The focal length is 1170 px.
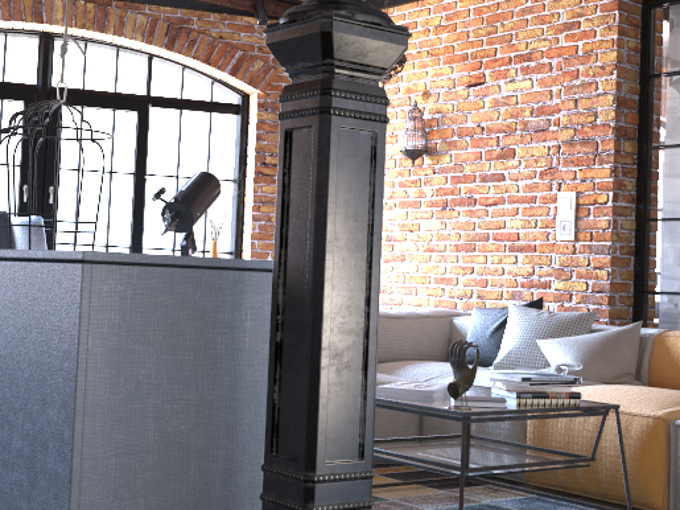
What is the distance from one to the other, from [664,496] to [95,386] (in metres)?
2.81

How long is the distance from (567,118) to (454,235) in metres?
1.05

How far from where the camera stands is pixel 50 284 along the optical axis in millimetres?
2214

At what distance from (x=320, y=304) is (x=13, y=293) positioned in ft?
2.29

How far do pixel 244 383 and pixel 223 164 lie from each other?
4383 centimetres

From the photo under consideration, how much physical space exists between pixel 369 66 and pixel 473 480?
9.82 feet

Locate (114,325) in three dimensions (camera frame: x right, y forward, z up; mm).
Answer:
(-412, 2146, -128)

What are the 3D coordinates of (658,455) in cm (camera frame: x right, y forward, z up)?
(117, 433, -74)

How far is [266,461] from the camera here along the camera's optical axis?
2114mm

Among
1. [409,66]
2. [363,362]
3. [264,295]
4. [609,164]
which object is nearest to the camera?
[363,362]

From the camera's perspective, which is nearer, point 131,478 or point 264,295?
point 131,478

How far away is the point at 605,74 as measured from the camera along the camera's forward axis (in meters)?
6.05

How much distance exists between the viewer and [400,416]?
5.25 m

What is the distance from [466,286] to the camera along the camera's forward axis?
681cm

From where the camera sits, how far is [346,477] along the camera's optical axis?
6.73ft

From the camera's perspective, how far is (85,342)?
6.93ft

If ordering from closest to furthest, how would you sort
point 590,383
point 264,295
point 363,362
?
point 363,362 → point 264,295 → point 590,383

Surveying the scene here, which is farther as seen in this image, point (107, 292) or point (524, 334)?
point (524, 334)

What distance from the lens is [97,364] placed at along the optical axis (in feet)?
6.98

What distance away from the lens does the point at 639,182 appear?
6.09 metres

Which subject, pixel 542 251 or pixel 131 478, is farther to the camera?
pixel 542 251

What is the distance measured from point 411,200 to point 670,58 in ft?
6.24

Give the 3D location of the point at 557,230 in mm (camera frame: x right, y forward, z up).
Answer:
(1166, 6254, 131)
